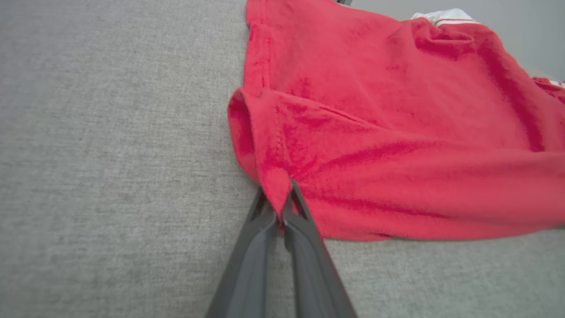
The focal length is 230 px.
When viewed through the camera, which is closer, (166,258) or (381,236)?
(166,258)

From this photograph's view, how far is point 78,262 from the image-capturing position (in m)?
0.07

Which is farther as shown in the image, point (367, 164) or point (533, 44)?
point (533, 44)

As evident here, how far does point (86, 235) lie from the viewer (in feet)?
0.26

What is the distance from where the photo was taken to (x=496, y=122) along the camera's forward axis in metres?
0.19

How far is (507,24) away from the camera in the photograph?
67.2cm

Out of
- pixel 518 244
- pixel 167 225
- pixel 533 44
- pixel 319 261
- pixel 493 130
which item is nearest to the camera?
pixel 319 261

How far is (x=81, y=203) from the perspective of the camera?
0.08m

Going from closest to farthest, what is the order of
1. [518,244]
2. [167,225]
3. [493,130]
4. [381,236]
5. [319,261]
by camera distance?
[319,261], [167,225], [381,236], [518,244], [493,130]

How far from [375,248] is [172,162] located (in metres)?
0.10

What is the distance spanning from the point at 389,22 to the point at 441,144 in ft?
0.56

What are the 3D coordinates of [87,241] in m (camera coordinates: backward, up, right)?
(-0.078, -0.029, -0.070)

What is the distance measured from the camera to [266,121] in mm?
105

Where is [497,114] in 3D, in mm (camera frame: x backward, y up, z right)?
(-196, 40, 195)

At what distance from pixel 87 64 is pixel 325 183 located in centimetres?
14.3

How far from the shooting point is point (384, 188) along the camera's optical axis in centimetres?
11.7

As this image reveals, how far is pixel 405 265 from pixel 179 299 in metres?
0.10

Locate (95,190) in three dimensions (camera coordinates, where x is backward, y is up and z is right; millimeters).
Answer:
(-87, -13, -74)

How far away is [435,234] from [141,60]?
192mm

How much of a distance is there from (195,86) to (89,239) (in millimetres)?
90

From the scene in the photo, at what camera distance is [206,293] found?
3.09 inches

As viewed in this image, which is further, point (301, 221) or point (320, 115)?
point (320, 115)

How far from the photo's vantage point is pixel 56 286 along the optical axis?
69mm
